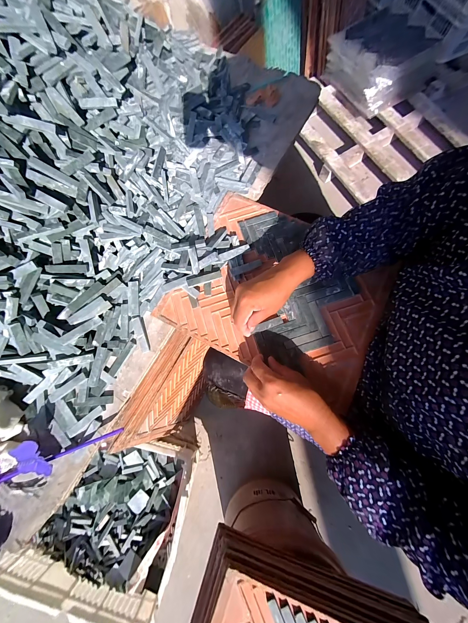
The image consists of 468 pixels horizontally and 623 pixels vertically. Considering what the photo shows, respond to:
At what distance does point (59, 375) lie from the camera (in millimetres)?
364

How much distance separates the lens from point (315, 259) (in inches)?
12.44

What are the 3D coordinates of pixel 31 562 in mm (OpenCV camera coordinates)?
(-546, 680, 609)

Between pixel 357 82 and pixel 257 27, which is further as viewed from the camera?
pixel 357 82

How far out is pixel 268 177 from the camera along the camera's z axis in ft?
1.561

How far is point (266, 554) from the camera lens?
0.388 meters

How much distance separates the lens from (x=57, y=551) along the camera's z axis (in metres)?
0.636

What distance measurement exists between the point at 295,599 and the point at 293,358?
0.342 metres

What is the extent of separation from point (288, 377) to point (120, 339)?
0.292m

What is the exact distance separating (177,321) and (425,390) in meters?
0.346

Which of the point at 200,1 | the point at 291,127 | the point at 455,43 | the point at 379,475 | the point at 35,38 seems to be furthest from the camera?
the point at 455,43

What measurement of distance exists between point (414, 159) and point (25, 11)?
3.975ft

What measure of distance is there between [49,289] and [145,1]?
99.0 centimetres

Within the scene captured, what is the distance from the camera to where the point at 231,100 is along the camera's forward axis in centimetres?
50.9

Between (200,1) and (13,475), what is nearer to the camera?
(13,475)

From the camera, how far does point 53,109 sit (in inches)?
14.25

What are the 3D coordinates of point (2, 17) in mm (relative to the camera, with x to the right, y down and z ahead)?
(-318, -406, 311)

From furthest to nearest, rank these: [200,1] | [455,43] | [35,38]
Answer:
1. [455,43]
2. [200,1]
3. [35,38]

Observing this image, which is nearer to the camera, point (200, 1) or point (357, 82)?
point (200, 1)

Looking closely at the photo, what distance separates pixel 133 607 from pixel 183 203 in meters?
0.973

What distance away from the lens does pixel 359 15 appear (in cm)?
104.3

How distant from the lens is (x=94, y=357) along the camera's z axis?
373 millimetres

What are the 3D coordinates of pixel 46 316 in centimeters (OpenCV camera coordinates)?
(-30.5, 0.8, 36.7)
